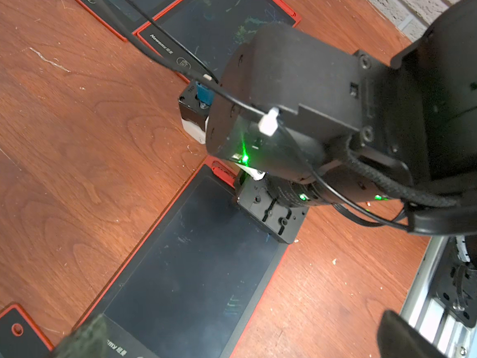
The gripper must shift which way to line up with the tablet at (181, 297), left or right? Left for the tablet at (181, 297).
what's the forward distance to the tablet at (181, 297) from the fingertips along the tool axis 5.4 in from the fingertips.
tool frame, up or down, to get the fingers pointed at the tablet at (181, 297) Shift down.
